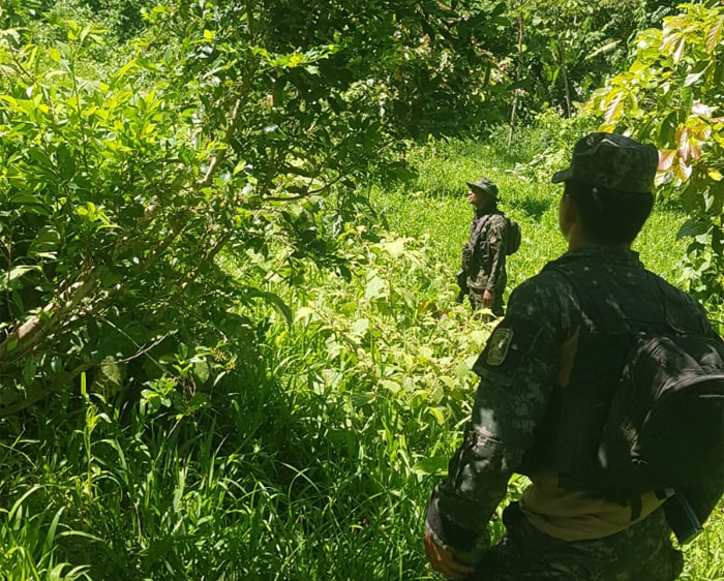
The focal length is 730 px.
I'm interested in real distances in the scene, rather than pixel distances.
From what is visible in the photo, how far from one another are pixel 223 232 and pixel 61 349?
0.70 metres

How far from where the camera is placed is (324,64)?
2326mm

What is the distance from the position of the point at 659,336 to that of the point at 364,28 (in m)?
1.33

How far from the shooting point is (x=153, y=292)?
2453mm

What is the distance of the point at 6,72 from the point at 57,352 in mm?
900

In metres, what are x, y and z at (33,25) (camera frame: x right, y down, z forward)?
(-1.43, -1.16, 3.17)

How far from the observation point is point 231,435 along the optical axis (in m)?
3.29

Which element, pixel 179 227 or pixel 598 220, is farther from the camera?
pixel 179 227

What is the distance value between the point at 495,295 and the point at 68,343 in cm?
447

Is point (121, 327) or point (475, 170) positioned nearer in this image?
point (121, 327)

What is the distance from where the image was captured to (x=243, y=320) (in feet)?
8.33

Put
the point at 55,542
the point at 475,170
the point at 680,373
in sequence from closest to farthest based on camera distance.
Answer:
the point at 680,373, the point at 55,542, the point at 475,170

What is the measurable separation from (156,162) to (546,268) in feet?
3.72

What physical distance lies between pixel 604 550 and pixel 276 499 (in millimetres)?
1451

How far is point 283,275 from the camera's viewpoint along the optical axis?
10.6ft

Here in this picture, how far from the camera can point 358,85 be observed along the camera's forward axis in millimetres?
2695

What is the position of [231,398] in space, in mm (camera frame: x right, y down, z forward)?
(-621, 513, 3453)

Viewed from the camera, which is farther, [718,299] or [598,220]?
[718,299]

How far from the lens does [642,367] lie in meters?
1.68

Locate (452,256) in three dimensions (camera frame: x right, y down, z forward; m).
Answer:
(1.07, -0.40, 8.62)

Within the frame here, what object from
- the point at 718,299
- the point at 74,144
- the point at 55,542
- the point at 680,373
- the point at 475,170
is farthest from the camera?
the point at 475,170

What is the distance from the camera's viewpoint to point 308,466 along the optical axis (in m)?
3.17

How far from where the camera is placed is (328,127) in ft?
9.09
